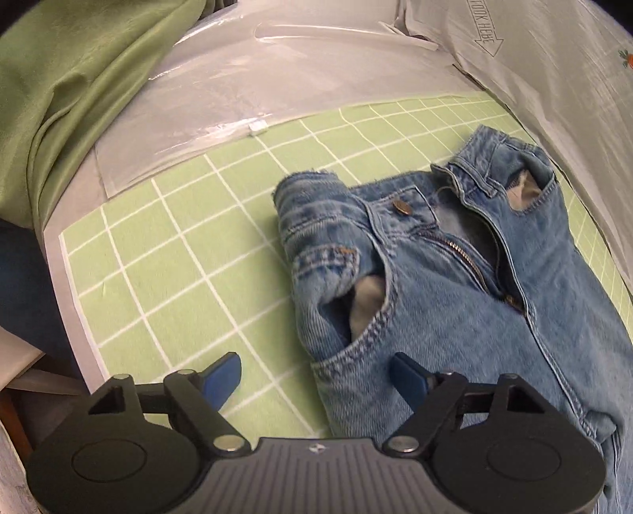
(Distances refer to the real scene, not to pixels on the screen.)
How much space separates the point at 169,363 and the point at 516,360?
228 mm

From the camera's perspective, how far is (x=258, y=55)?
0.285 m

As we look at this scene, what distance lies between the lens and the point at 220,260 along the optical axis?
181mm

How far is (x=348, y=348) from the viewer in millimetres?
136

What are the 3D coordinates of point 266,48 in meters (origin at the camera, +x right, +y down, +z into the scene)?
(-0.059, -0.306, 0.295)

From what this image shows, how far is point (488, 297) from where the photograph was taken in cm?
18.9

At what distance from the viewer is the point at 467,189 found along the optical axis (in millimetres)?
226

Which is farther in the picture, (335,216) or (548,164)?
(548,164)

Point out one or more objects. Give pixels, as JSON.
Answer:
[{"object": "green cloth", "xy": [71, 79]}, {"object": "clear plastic sheet", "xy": [257, 79]}]

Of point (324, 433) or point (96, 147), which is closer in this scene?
point (324, 433)

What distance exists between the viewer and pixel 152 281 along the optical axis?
167 millimetres

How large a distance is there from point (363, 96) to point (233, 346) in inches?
11.57

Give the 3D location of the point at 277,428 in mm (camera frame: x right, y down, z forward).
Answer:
(-19, 80, 150)

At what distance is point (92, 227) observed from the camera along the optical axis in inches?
6.71

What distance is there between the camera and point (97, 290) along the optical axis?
0.157 m

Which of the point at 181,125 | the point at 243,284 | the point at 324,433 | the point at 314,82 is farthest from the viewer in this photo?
the point at 314,82

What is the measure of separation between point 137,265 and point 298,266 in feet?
0.351

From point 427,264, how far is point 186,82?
11.71 inches
